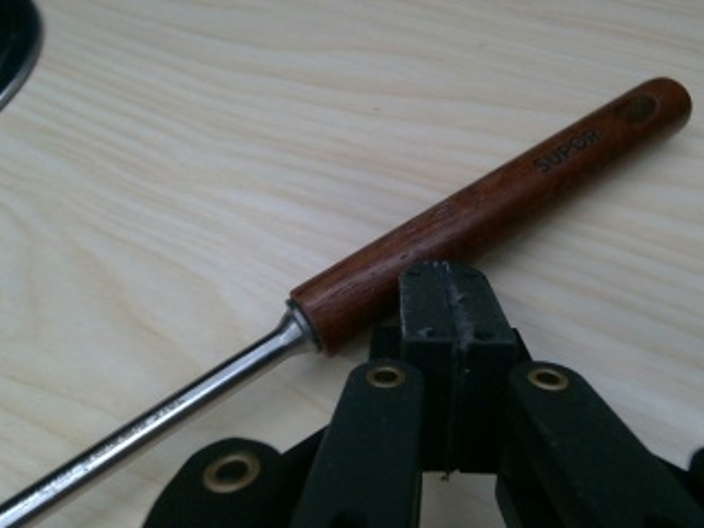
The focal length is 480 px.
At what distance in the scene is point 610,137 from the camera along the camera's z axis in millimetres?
122

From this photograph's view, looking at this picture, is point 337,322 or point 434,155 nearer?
point 337,322

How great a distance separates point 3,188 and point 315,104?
0.10m

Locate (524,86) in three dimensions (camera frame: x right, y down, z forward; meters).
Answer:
(0.058, -0.060, 0.157)

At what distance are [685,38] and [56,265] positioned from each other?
0.715 feet

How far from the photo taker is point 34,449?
0.11 m

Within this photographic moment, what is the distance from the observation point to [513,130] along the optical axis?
147mm

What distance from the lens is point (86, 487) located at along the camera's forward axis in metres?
0.09

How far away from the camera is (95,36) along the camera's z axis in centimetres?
19.6

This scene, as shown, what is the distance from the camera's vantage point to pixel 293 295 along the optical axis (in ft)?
0.30

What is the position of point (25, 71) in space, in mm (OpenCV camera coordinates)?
(-120, -71, 186)

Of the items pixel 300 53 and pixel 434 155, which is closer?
pixel 434 155

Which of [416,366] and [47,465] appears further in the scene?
[47,465]

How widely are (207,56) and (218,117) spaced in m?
0.04

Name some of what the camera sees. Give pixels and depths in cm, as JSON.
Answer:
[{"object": "reddish wooden handle", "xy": [498, 203], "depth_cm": 10.0}]

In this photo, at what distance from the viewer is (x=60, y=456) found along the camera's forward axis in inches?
4.41

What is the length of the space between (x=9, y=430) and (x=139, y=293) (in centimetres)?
4.1

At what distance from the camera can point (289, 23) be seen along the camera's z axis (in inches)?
7.41
